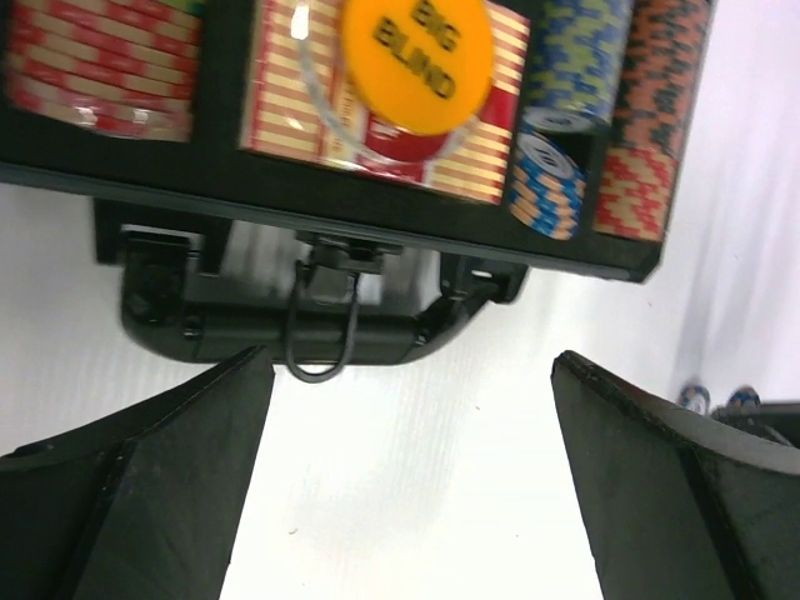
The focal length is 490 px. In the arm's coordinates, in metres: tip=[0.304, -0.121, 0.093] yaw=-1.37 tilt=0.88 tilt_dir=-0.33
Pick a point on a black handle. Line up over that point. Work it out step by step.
Black handle: pixel (314, 330)
Going straight down, the gripper lands at: (338, 332)
Offset right in the picture ≈ -0.011 m
Offset up in the picture ≈ 0.002 m
Picture right, in the arm's axes = (cos(yaw), sin(yaw)) = (cos(-1.37), sin(-1.37)) = (0.199, -0.980)
Picture up, in the arm's axes = (-sin(yaw), cos(yaw)) = (0.980, 0.199)
Move = offset right × picture right + offset up × picture up = -0.011 × (0.199, -0.980) + 0.002 × (0.980, 0.199) = (0.000, 0.011) m
Target = tip + move = (0.304, -0.121) + (0.000, 0.011) = (0.304, -0.110) m
Length of the move = √(0.000² + 0.011²) = 0.011 m
Lined up before moving (within 0.02 m)? 0.011 < 0.02, so yes
